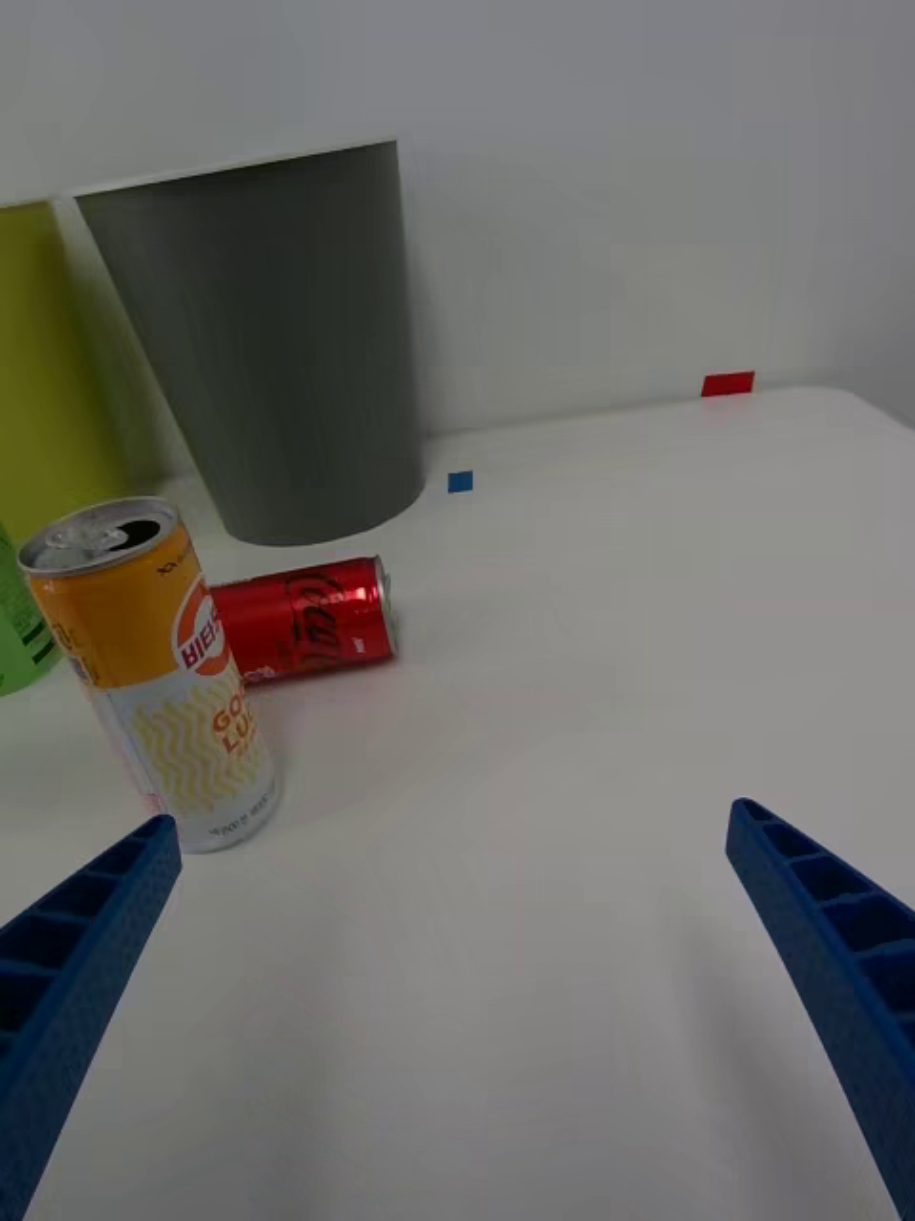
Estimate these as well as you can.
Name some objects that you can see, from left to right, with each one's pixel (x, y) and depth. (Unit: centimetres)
orange and white can: [119, 586]; 23.1 cm
gray bin: [267, 304]; 42.4 cm
red soda can: [309, 620]; 36.1 cm

